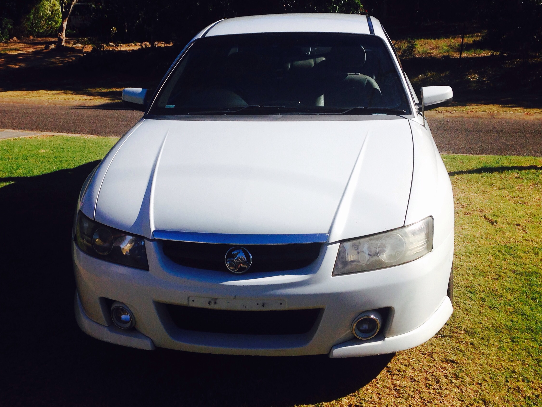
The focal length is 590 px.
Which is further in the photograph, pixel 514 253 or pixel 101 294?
pixel 514 253

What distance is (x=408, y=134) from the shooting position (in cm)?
321

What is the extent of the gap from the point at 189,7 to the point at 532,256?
1673 cm

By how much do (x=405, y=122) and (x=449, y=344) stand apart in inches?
48.1

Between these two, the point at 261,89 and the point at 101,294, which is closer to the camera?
the point at 101,294

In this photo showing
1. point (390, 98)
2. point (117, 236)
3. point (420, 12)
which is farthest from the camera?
point (420, 12)

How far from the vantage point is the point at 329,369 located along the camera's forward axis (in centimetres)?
294

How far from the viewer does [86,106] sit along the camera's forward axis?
14027mm

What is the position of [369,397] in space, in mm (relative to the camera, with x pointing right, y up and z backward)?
(442, -867, -2721)

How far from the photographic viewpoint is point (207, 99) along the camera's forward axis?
375 centimetres

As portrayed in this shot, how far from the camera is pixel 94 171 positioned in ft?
10.1

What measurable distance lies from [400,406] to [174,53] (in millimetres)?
20970

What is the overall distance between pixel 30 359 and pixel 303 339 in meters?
1.44

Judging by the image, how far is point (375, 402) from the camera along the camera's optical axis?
8.80 feet

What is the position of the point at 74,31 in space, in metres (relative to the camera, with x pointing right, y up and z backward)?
(-11.69, 10.20, -34.13)

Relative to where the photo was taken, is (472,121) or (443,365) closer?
(443,365)

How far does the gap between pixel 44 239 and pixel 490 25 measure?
16.5 meters

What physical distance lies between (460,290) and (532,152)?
4.96 metres

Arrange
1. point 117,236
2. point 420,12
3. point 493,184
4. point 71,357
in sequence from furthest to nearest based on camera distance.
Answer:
1. point 420,12
2. point 493,184
3. point 71,357
4. point 117,236

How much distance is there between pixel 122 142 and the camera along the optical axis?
10.8ft

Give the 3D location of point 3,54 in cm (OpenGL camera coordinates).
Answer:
(-1276, 710, -2738)

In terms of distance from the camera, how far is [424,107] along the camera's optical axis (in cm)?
407

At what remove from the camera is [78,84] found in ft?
65.8
